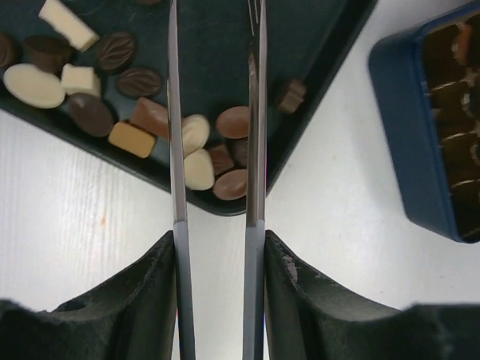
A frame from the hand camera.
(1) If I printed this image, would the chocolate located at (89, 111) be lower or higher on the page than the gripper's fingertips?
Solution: higher
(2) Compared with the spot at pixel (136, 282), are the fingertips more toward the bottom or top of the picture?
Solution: top
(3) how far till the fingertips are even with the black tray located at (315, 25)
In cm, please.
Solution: 20.4 cm
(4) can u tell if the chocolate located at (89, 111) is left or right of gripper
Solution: left
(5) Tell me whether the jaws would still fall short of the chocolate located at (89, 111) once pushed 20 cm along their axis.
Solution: nope
